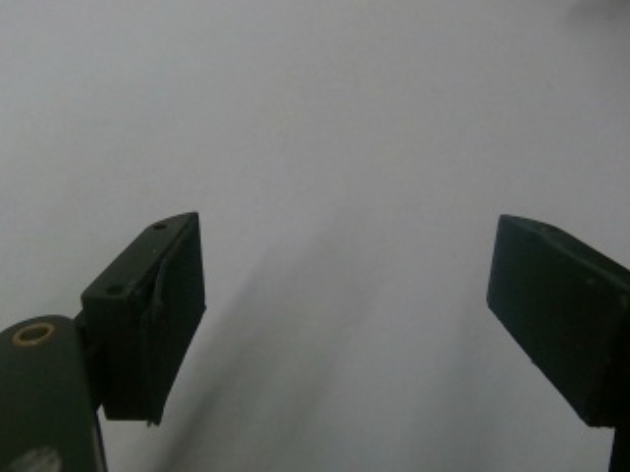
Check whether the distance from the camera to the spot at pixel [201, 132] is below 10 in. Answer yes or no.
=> Yes.
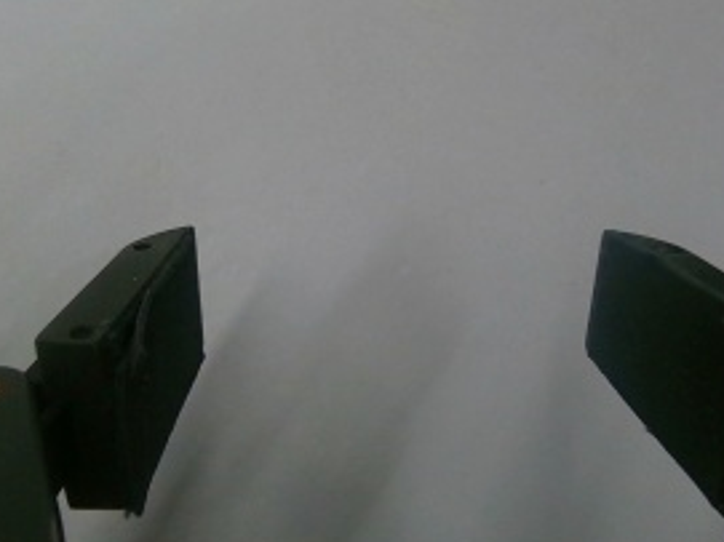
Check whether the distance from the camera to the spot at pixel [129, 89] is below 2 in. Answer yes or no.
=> No.
